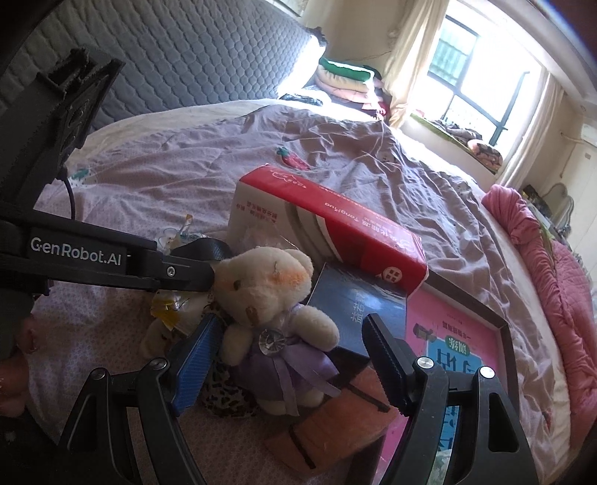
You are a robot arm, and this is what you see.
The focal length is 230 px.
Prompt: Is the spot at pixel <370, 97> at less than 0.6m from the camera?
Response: no

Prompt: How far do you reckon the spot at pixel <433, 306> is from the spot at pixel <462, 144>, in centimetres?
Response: roughly 296.1cm

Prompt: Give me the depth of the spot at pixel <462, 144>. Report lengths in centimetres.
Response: Estimated at 202.0cm.

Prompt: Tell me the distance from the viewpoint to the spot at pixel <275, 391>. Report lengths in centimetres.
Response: I'd estimate 10.8cm.

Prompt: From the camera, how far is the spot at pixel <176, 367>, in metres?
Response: Looks like 0.068m.

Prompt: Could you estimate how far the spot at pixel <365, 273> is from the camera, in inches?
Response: Somewhere near 6.9in.

